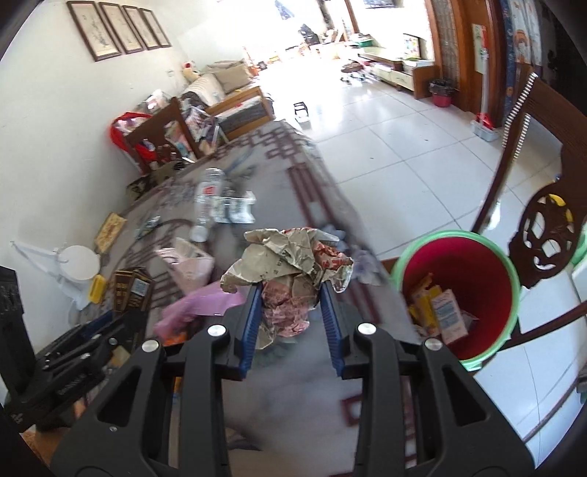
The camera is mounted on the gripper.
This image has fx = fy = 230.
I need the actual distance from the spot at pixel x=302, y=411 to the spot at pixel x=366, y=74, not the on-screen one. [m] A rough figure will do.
3.53 meters
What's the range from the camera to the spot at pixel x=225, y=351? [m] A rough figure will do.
0.07 meters
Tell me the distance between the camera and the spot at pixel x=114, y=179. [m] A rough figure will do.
0.89 meters
